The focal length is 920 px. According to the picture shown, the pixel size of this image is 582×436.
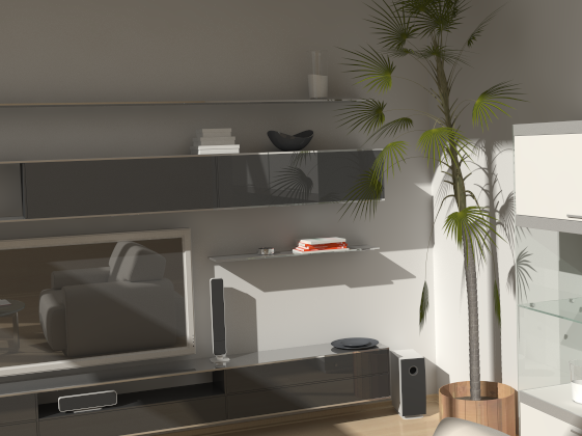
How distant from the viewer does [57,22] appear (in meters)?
5.11

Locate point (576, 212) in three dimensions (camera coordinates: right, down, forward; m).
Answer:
(1.20, -0.02, 3.80)

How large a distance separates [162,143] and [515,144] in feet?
6.90

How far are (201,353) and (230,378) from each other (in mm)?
328

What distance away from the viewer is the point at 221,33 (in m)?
5.41

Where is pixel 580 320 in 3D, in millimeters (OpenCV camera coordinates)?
(1228, 434, 3847)

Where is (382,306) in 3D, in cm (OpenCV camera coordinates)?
(58, 56, 585)

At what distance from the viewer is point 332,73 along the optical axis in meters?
5.64

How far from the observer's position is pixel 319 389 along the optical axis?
542 centimetres

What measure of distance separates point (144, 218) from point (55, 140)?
0.65 m

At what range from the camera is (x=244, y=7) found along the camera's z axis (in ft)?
17.8

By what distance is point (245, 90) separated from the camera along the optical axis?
5.47 metres

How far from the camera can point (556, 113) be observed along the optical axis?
14.9ft

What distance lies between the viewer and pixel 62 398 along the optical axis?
497 centimetres

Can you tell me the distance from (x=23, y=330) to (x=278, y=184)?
1.60 metres

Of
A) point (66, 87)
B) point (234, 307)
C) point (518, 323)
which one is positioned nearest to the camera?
point (518, 323)

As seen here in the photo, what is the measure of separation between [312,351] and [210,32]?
77.9 inches

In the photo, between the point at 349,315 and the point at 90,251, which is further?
the point at 349,315

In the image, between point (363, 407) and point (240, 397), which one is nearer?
point (240, 397)

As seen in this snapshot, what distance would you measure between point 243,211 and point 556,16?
2.13 meters

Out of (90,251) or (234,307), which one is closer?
(90,251)

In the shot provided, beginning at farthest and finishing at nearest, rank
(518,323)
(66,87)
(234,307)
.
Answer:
(234,307)
(66,87)
(518,323)

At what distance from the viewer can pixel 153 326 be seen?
5295 mm
